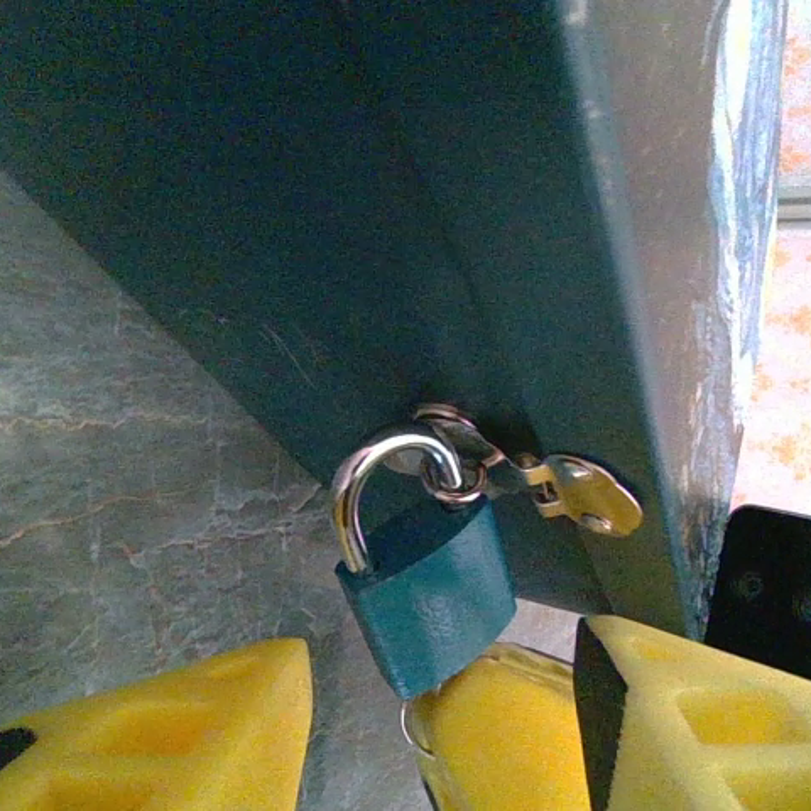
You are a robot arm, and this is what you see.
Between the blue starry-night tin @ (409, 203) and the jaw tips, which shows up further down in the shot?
The jaw tips.

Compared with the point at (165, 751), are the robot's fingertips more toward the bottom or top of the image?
Top.

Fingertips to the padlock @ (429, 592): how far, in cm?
Approx. 1.0 centimeters.

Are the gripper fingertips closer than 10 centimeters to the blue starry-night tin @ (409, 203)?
Yes.

